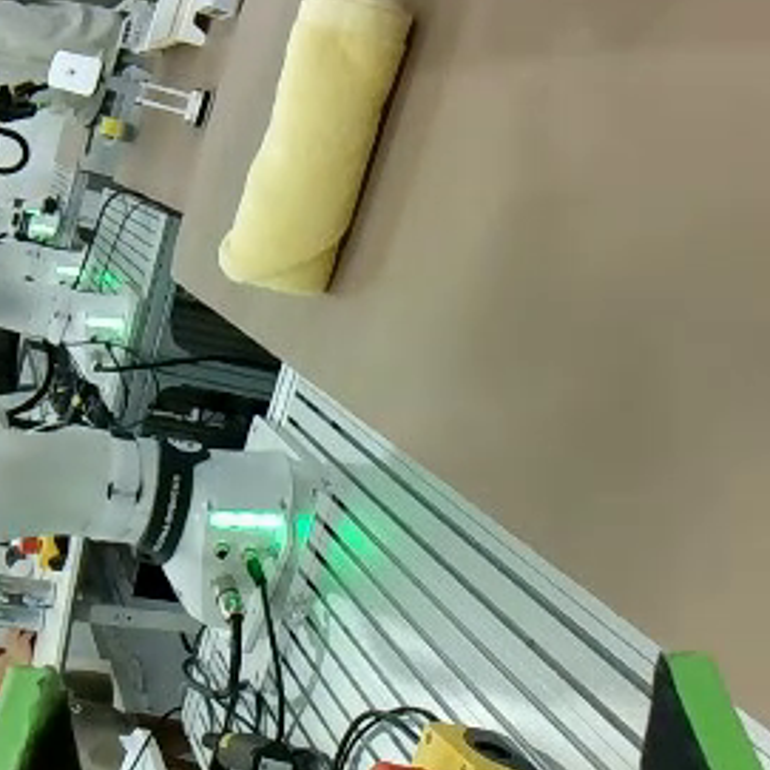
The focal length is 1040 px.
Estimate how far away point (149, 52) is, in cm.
253.1
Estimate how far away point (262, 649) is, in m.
1.05
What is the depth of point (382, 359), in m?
0.62
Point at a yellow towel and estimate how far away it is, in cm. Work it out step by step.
Pixel: (345, 55)
Opposite edges: (269, 126), (366, 157)
Size in the image = sqrt((366 - 269)^2 + (157 - 126)^2) = 102 px
Physical size: about 6.8 cm
Depth = focal length * physical size / size in the image = 1040 * 6.8 / 102 = 69.3 cm
